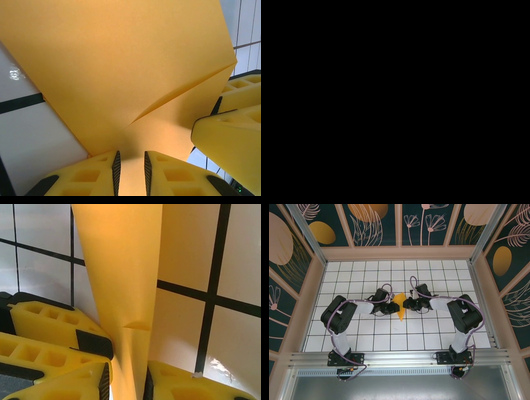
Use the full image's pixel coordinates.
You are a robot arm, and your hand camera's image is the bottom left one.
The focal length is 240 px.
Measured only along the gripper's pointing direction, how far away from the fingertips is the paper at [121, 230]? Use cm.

4.3

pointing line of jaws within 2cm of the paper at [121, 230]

No

